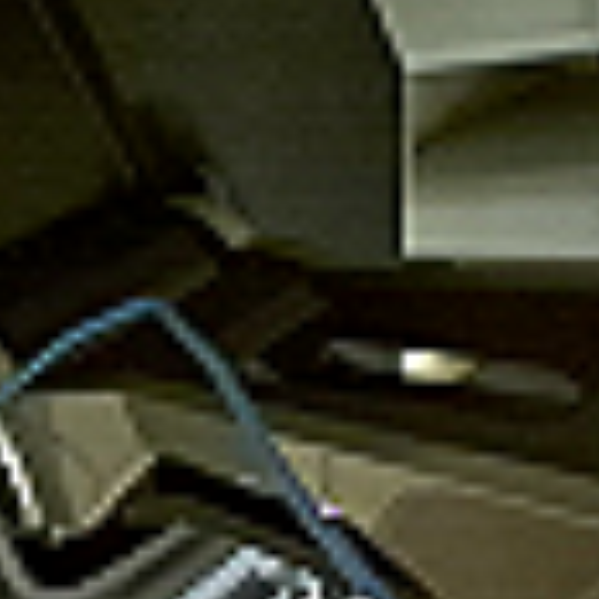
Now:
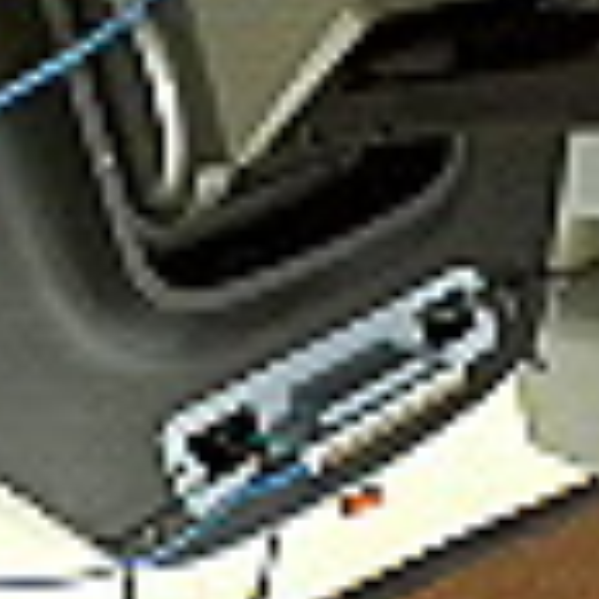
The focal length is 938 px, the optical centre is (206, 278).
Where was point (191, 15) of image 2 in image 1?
[27, 425]
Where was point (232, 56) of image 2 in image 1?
[65, 454]
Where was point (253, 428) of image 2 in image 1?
out of view
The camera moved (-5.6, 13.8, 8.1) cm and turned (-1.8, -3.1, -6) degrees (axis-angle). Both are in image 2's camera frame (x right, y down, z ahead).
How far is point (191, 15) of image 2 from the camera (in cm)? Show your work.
Same point in image 1: (27, 425)
Lens distortion: small
Corrected for the turn = (27, 425) rotated by (1.8, 3.1, 6) degrees = (67, 377)
Shift in y = 377 - 15 = 362 px
Pixels from centre = 377 - 278 = 99 px
Depth = (focal length · move down - pixels from centre · move ahead) / shift = (938 · 13.8 - 99 · 8.1) / 362 = (12944.4 - 801.9) / 362 = 12142.5 / 362 = 33.5 cm
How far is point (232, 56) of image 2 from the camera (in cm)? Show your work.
Same point in image 1: (65, 454)
Lens distortion: small
Corrected for the turn = (65, 454) rotated by (1.8, 3.1, 6) degrees = (101, 410)
Shift in y = 410 - 56 = 354 px
Pixels from centre = 410 - 278 = 132 px
Depth = (focal length · move down - pixels from centre · move ahead) / shift = (938 · 13.8 - 132 · 8.1) / 354 = (12944.4 - 1069.2) / 354 = 11875.2 / 354 = 33.5 cm
